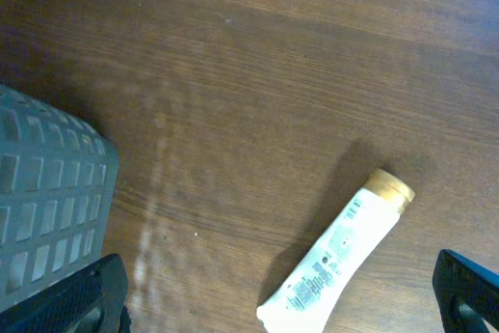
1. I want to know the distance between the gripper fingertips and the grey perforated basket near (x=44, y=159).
Roughly 22.9 centimetres
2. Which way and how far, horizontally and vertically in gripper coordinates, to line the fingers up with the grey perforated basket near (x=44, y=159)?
Left 17.9 centimetres; down 3.1 centimetres
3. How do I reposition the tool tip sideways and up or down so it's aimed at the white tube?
Right 1.4 centimetres; down 20.3 centimetres
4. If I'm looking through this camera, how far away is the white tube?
Roughly 31.4 centimetres
